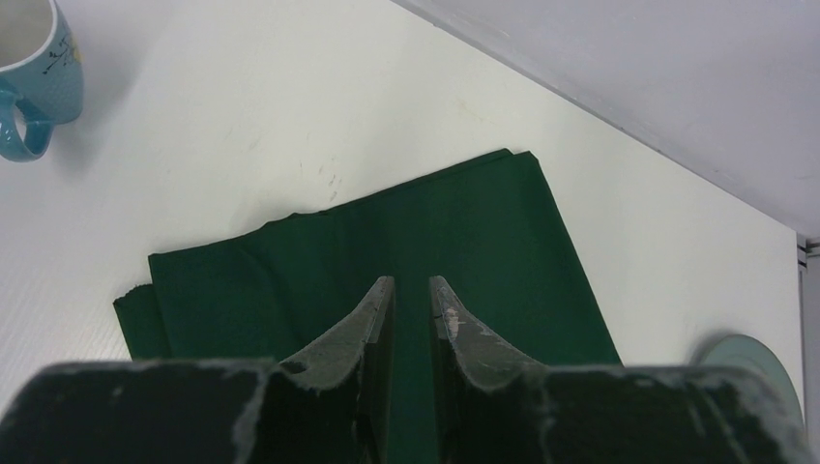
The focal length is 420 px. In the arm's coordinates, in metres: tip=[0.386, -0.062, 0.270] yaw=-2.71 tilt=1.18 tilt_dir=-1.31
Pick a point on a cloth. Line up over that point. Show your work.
Cloth: pixel (248, 294)
Going straight down, the gripper lands at: (307, 323)
Gap right in the picture: about -0.051 m
Gap up in the picture: about 0.023 m
Picture right, in the arm's axes = (cos(yaw), sin(yaw)) = (cos(-2.71), sin(-2.71)) = (-0.908, -0.418)
Picture up, in the arm's axes = (-sin(yaw), cos(yaw)) = (0.418, -0.908)
Move = gap right * picture right + gap up * picture up = -0.051 * (-0.908, -0.418) + 0.023 * (0.418, -0.908) = (0.056, 0.000) m
Target = tip + move = (0.386, -0.062) + (0.056, 0.000) = (0.442, -0.062) m
Distance to move = sqrt(0.056^2 + 0.000^2) = 0.056 m
Lined up before moving (within 0.02 m)? 0.056 >= 0.02, so no
